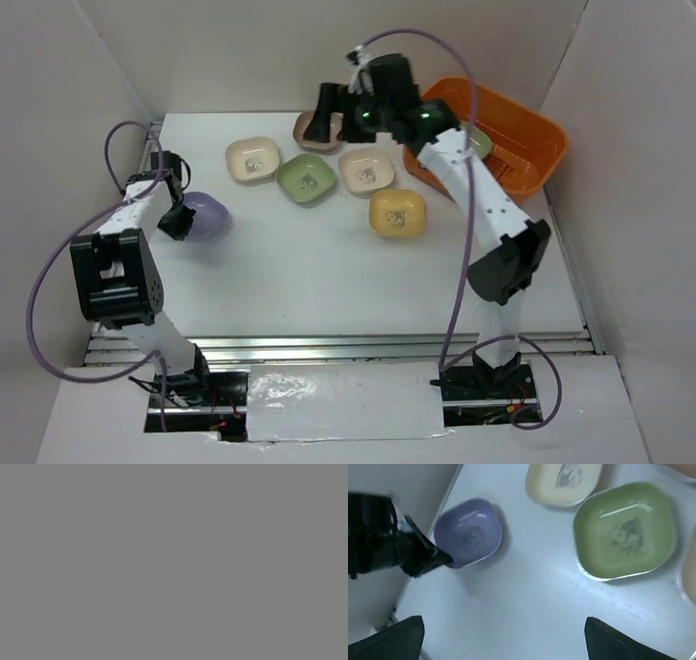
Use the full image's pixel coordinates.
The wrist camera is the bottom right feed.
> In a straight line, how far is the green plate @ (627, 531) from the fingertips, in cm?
37.3 centimetres
